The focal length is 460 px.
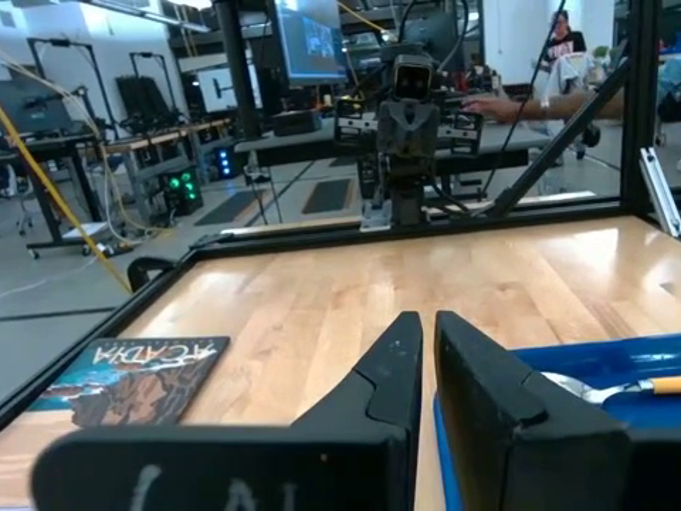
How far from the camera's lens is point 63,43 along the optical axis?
183.99 inches

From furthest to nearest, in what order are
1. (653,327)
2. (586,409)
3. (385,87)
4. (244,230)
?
1. (244,230)
2. (385,87)
3. (653,327)
4. (586,409)

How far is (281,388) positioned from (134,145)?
4.602 metres

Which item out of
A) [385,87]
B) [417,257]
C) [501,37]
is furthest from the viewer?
[501,37]

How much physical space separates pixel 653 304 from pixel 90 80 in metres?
5.666

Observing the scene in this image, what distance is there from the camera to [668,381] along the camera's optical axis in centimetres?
32.3

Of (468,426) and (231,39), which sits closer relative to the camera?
(468,426)

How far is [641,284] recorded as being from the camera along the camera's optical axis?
485mm

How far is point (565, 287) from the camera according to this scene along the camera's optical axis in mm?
512

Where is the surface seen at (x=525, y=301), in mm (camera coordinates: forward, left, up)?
(496, -207, -52)

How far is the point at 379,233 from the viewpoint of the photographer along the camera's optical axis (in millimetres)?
764

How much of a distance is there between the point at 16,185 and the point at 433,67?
584.3cm

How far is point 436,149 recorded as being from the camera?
57.6cm

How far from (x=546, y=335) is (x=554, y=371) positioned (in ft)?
0.226

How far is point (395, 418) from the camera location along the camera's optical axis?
2.36 inches

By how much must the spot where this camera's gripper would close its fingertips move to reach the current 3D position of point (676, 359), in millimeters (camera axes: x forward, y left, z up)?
(241, -255, -66)

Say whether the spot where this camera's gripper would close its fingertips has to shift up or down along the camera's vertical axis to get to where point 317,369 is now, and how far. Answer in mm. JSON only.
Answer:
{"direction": "down", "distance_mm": 89}

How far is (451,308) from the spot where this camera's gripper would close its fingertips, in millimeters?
418

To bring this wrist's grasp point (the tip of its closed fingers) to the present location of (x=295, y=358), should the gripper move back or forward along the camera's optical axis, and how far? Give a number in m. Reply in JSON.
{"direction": "forward", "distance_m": 0.361}

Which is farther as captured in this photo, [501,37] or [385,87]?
[501,37]

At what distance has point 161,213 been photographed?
4.888 meters

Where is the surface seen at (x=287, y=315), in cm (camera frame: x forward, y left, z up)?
(56.4, 6.3, -7.3)

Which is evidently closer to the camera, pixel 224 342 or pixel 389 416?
pixel 389 416

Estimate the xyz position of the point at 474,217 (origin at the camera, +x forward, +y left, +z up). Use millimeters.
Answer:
(751, -224, 63)

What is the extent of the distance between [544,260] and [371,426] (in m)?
0.597

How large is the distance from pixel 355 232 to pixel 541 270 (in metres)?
0.317

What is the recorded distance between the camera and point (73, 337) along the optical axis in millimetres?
2691
